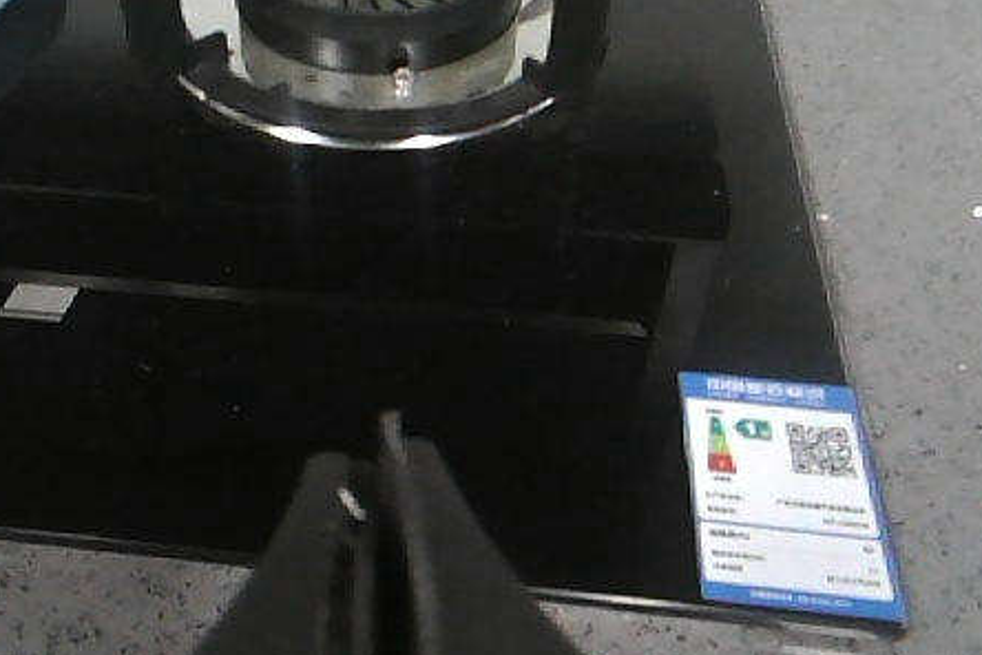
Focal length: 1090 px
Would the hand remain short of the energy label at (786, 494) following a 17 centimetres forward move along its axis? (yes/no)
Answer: no
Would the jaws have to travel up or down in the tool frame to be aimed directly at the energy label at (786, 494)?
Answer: down
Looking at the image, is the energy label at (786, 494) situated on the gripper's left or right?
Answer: right
